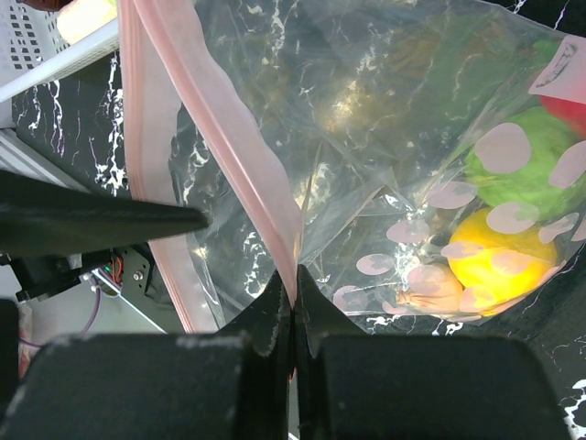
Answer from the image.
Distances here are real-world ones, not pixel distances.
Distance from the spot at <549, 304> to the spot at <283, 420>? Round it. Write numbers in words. Thirty-three centimetres
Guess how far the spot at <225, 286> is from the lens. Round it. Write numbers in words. Forty-eight centimetres
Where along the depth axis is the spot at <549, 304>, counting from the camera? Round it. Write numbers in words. Thirty-one centimetres
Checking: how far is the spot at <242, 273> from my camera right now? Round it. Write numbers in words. Forty-six centimetres
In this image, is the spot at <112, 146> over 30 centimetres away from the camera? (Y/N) Y
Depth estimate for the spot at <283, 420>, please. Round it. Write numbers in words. Seven centimetres
